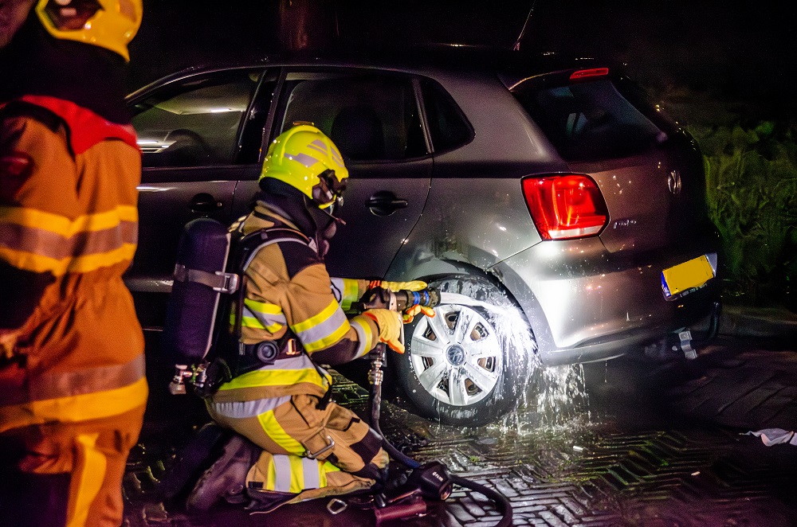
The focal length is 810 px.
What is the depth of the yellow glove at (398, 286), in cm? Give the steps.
Opposite edges: (368, 286), (427, 286)
True span ≈ 28.0 cm
Apparent span = 427 − 368 = 59 px
Distance from the camera = focal length × true span ÷ apparent span = 810 × 28.0 ÷ 59 = 384.4 cm
